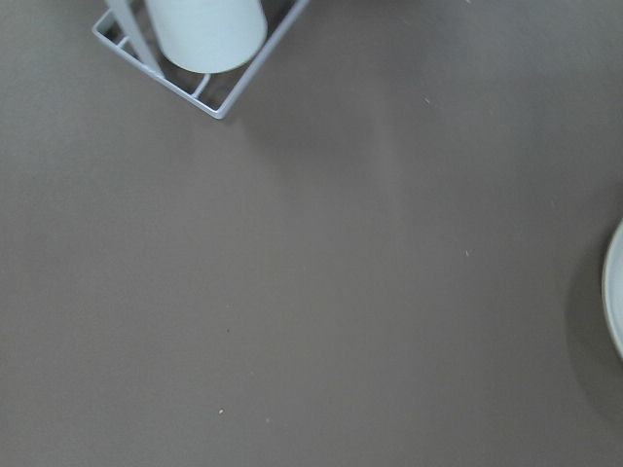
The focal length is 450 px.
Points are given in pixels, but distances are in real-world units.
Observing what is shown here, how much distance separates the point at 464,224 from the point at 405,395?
15.6cm

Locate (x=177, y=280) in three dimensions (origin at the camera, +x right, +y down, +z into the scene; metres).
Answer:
(-0.113, 0.037, 0.380)

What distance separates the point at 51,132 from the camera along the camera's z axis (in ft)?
1.290

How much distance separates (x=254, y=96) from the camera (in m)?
0.409

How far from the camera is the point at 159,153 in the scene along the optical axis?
39.6 centimetres

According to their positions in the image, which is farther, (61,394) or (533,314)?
(533,314)

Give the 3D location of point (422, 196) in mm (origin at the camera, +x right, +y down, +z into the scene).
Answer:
(99, -36, 404)

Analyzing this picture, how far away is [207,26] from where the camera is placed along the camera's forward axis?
0.940 feet

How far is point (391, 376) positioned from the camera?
1.239 feet

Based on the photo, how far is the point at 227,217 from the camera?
390 mm

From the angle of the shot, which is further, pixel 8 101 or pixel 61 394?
pixel 8 101

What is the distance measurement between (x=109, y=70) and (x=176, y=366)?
0.875ft

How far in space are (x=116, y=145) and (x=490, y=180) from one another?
0.333 m

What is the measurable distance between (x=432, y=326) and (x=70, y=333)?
0.984 feet

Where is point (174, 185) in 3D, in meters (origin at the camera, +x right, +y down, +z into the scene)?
(-0.119, -0.044, 0.392)

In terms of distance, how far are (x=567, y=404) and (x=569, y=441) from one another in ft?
0.098

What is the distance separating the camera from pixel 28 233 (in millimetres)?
379

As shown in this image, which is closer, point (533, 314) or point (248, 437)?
point (248, 437)

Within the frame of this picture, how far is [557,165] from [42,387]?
482 millimetres

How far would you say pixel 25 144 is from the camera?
1.280ft

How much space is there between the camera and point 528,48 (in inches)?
17.02
